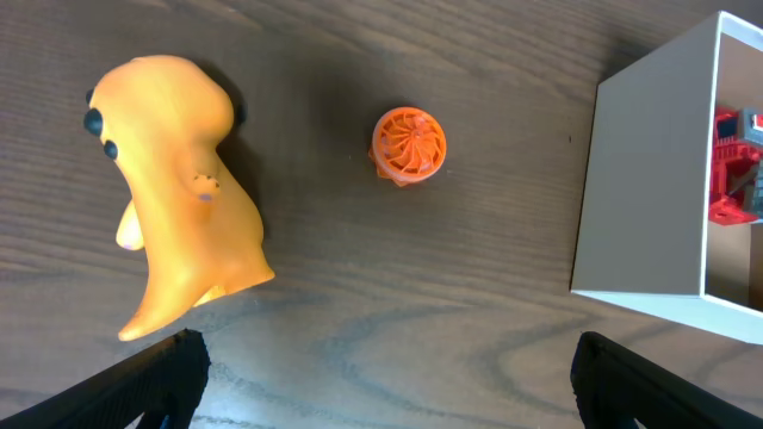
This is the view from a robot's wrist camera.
gap between jaw tips and the orange toy at pixel column 160, row 114? Measure in meters. -> 0.171
